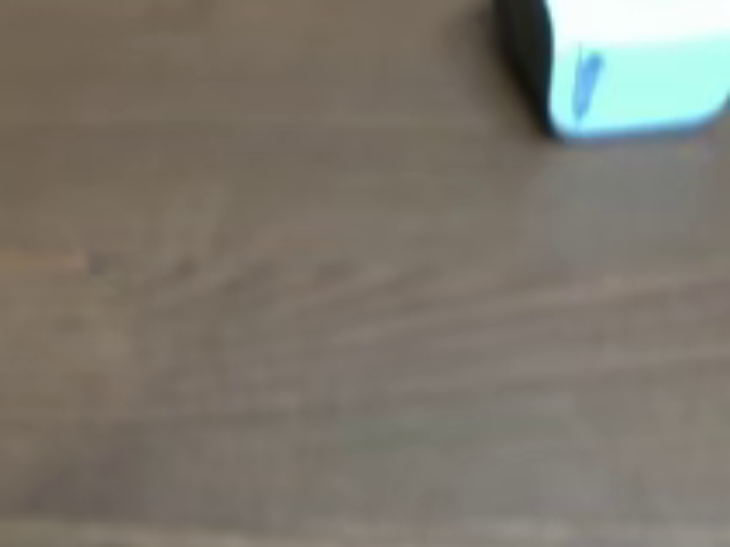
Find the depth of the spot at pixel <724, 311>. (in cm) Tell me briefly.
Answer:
The depth of the spot at pixel <724, 311> is 42.9cm.
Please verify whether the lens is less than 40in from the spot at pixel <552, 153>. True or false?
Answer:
True
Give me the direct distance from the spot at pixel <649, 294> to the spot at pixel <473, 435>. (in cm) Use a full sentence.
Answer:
A string stretched from the spot at pixel <649, 294> to the spot at pixel <473, 435> would measure 10.2cm.
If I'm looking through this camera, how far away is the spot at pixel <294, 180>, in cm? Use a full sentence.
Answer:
The estimated depth of the spot at pixel <294, 180> from the camera is 47.5cm.
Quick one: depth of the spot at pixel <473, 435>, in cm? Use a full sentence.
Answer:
From the viewpoint of this photo, the spot at pixel <473, 435> is 37.9cm away.
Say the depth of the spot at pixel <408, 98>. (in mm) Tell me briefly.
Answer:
The spot at pixel <408, 98> sits 523mm from the camera.
